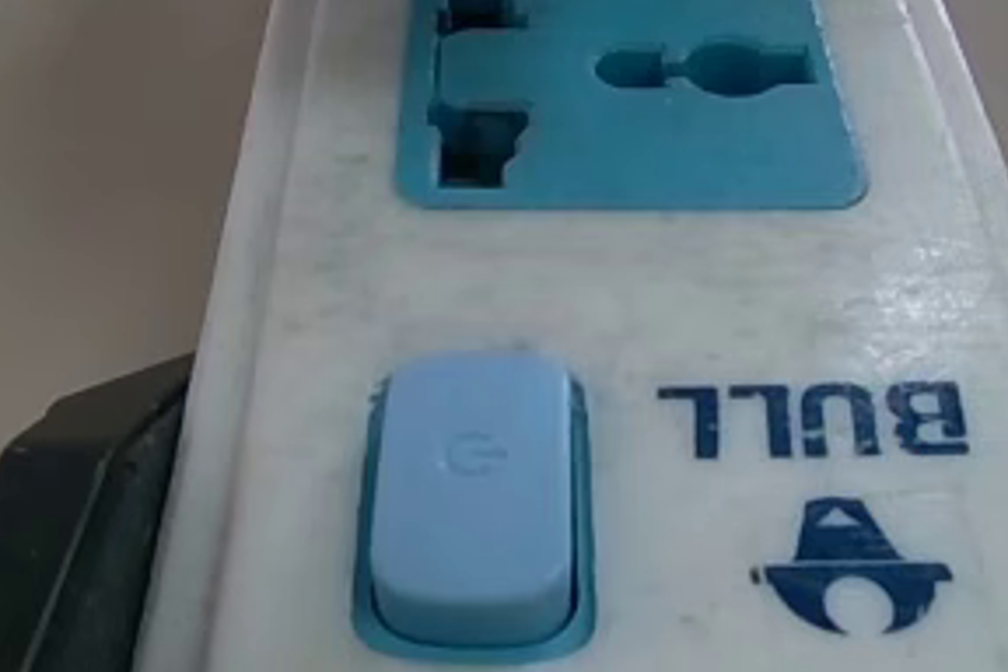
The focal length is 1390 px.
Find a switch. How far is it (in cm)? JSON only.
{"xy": [477, 495], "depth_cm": 7.5}
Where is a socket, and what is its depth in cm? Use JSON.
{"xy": [628, 82], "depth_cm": 11.1}
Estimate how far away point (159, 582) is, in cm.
7.6
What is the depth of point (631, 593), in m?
0.074
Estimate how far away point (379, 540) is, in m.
0.073
